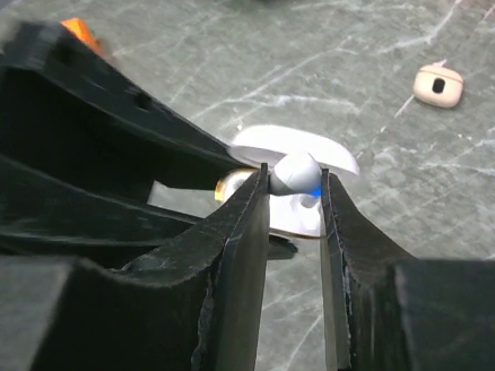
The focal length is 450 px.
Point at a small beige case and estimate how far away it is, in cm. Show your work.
Pixel: (439, 84)
Opposite edges: (416, 78), (461, 93)
Size in the image = sqrt((461 - 416)^2 + (93 - 78)^2) = 47 px
True size ≈ 5.2 cm
Distance from the camera = focal length * true size / size in the image = 450 * 5.2 / 47 = 49.8 cm
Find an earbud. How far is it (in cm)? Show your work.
Pixel: (297, 172)
Opposite edges: (271, 174), (320, 174)
Size in the image = 320 - 271 = 49 px
True size ≈ 1.6 cm
Distance from the camera = focal length * true size / size in the image = 450 * 1.6 / 49 = 14.7 cm
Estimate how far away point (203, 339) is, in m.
0.071
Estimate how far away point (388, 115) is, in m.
0.508
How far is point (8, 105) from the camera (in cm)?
14.6
